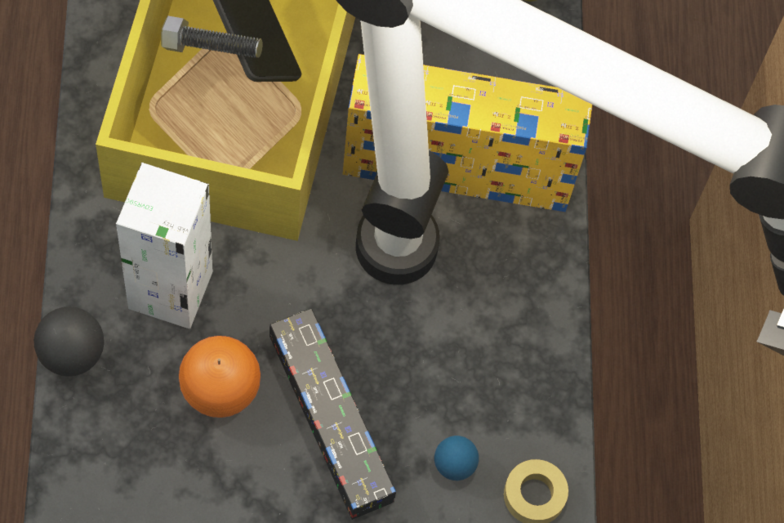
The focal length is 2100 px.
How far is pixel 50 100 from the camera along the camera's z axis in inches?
113.96

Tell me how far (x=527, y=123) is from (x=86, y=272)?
1.510 ft

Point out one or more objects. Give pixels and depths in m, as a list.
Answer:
- tray [224,110]: 2.116 m

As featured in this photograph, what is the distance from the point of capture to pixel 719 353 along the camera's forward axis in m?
2.653

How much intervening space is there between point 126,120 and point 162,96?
4.4 centimetres

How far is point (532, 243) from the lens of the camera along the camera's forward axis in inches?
83.49

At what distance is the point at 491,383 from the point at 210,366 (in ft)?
0.926

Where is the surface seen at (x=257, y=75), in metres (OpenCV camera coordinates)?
(-0.132, -0.183, 2.067)

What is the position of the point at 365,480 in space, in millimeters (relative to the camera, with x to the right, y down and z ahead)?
(-25, 205, 1976)

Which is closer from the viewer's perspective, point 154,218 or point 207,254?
point 154,218

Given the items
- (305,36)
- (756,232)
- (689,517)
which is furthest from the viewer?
(689,517)

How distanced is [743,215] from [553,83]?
0.941 meters

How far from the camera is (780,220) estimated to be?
171.0cm

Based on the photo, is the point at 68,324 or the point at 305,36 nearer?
the point at 68,324

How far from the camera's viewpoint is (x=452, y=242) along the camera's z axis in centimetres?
211.6

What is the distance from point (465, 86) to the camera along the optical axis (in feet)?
6.624

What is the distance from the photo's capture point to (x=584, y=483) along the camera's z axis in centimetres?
202.4

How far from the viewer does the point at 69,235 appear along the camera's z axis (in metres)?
2.093
